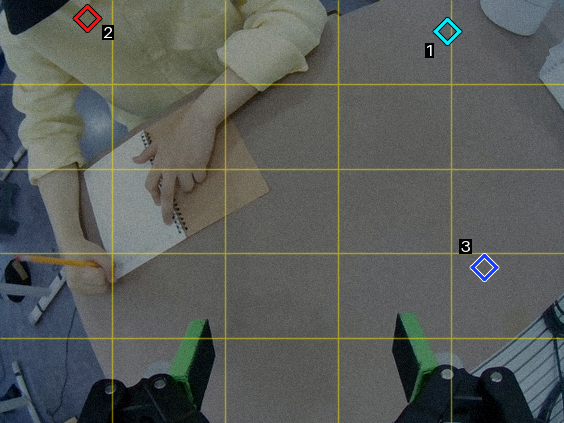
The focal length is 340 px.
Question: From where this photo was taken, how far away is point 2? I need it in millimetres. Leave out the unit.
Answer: 386

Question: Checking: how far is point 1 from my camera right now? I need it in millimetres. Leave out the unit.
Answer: 496

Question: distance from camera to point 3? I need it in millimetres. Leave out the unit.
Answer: 411

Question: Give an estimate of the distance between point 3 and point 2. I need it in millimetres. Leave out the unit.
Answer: 681

